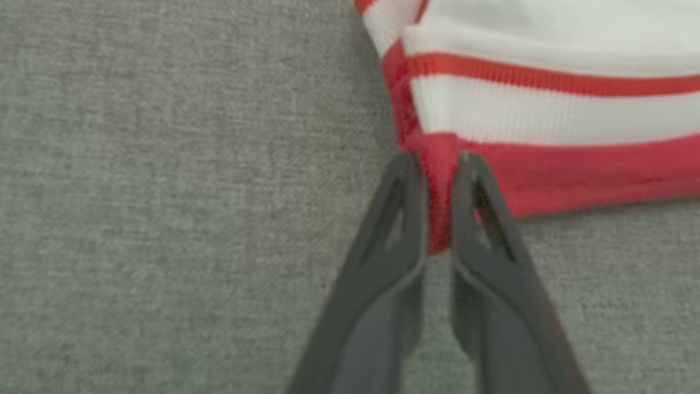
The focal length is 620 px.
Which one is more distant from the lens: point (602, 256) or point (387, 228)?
Point (602, 256) is the farther one.

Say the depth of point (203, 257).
Looks like 0.115 m.

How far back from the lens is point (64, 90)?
The camera is 0.118 m from point (64, 90).

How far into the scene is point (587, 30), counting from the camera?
Roughly 0.122 m.

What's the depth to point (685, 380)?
The camera is 0.124 m from point (685, 380).

